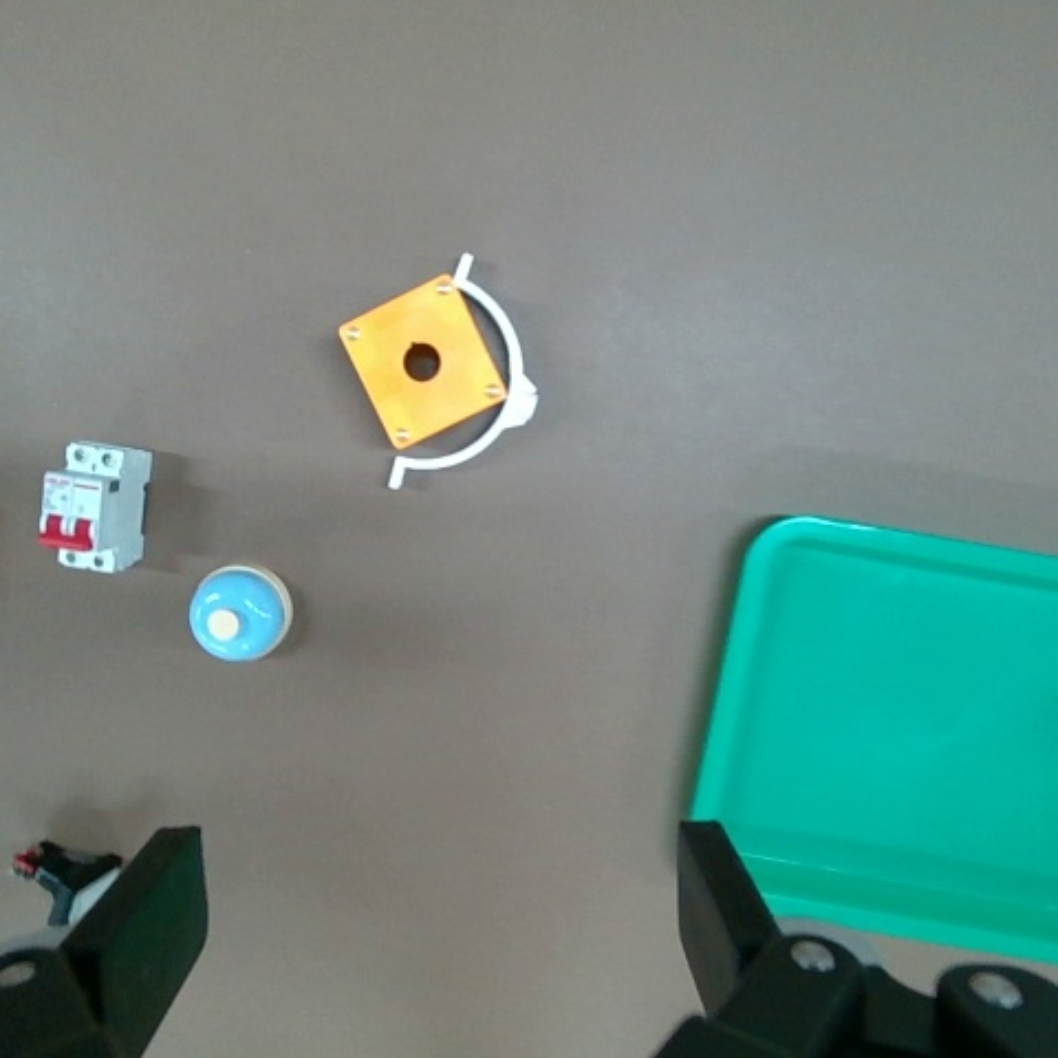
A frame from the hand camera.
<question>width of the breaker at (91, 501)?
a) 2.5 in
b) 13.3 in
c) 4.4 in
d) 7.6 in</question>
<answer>a</answer>
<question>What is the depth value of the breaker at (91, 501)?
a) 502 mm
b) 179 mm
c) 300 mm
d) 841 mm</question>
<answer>a</answer>
